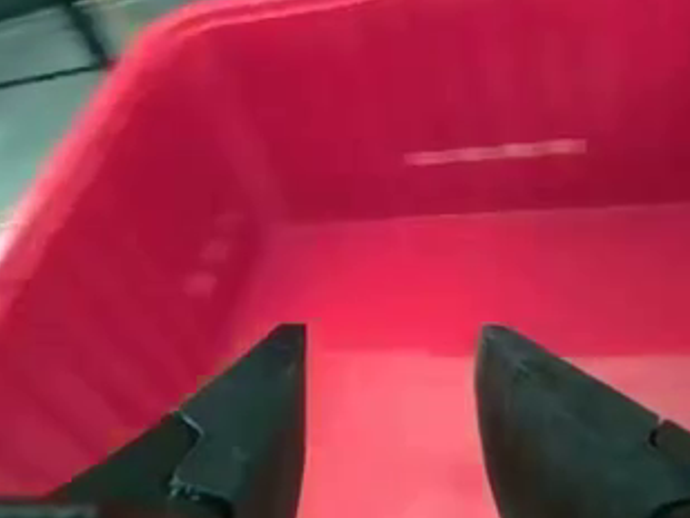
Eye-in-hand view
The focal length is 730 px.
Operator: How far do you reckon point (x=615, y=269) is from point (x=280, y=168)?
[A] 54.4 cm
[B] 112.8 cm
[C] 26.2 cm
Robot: C
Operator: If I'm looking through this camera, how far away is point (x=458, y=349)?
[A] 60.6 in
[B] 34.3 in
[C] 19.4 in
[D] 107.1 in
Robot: C
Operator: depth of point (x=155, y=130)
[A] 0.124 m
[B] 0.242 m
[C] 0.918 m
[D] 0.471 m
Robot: D
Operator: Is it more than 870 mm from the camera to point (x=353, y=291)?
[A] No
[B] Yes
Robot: A
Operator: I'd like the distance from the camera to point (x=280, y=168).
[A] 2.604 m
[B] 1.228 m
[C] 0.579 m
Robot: C
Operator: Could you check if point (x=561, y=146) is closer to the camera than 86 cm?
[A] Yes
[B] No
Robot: A
